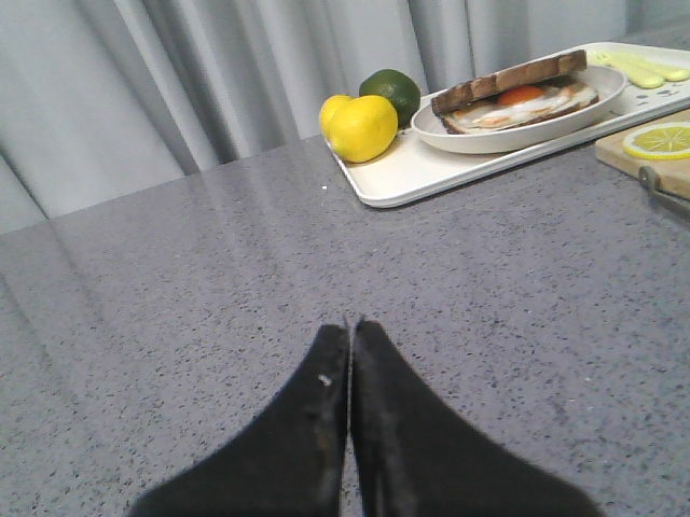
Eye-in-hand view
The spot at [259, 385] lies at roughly 29.5 cm from the camera.
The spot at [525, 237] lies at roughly 34.7 cm from the camera.
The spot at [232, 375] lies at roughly 30.9 cm from the camera.
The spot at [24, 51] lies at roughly 61.7 cm from the camera.
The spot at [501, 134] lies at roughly 43.9 cm from the camera.
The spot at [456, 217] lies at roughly 40.1 cm from the camera.
